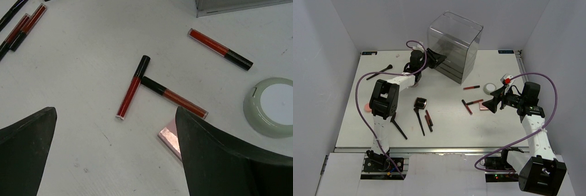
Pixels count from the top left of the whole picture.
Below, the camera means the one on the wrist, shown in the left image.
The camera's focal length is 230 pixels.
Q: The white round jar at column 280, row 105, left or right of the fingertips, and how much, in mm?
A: 196 mm right
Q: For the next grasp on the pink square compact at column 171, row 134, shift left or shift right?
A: right
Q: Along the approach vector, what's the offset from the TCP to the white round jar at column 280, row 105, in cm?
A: 7.7 cm
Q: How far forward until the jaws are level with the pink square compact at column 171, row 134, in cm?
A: 6.3 cm
